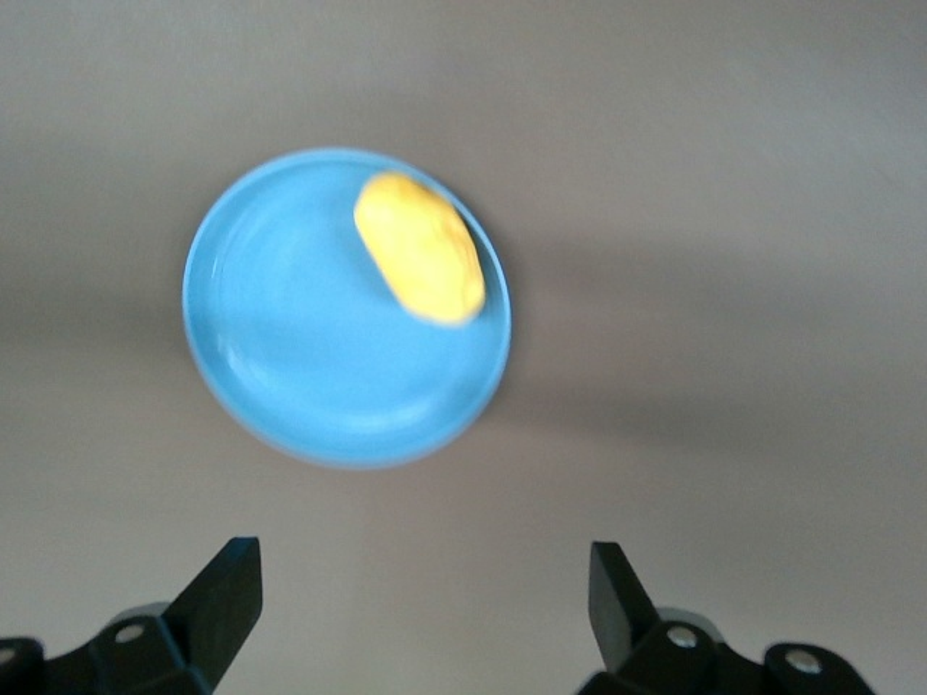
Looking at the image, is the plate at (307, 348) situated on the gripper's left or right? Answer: left
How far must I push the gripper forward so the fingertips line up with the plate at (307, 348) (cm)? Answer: 21.0
